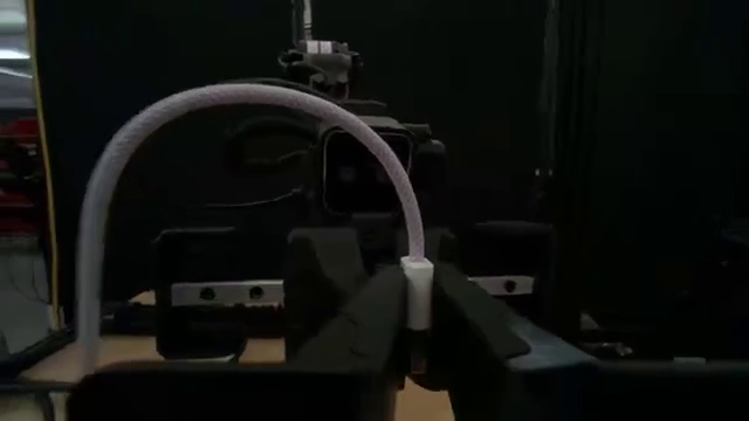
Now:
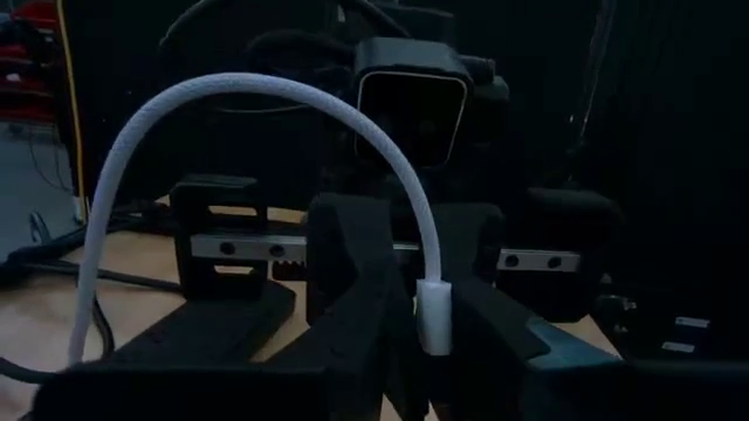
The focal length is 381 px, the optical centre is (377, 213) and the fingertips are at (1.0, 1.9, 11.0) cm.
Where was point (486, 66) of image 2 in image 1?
[422, 129]
